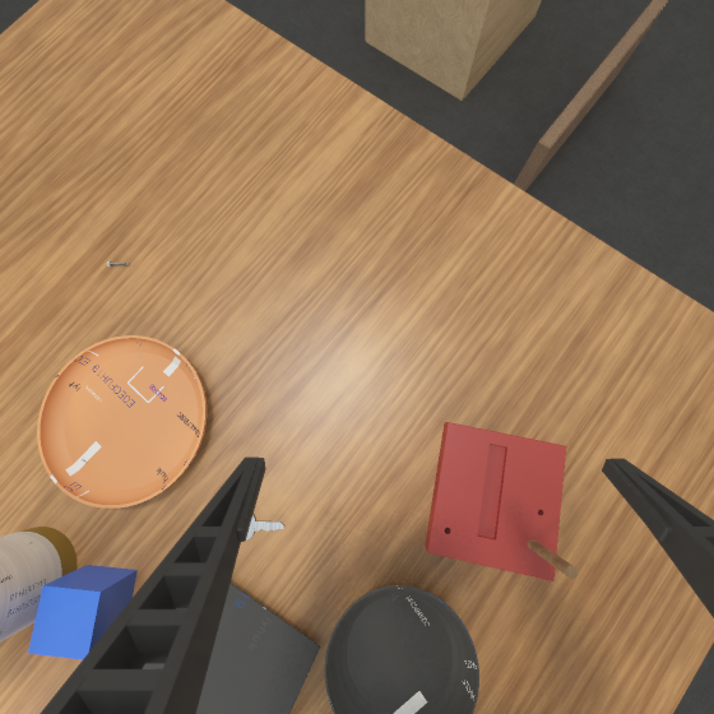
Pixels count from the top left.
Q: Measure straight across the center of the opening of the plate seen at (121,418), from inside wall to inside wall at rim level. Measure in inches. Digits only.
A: 5
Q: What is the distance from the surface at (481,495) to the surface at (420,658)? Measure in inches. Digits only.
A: 5
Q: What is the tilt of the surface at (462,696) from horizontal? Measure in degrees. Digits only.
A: 57
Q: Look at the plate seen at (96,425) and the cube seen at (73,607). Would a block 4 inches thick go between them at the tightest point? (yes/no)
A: no
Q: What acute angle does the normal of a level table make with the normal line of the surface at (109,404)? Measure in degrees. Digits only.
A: 0
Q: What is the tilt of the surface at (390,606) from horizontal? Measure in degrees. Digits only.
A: 0
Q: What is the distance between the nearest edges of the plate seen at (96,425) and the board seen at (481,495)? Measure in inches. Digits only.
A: 7
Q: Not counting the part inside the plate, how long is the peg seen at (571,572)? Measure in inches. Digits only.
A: 2
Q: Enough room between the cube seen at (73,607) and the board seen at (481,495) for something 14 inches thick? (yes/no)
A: no
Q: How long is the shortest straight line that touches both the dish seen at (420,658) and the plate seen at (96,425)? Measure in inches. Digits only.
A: 6
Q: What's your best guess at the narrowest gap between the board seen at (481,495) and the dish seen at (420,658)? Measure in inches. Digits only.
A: 1
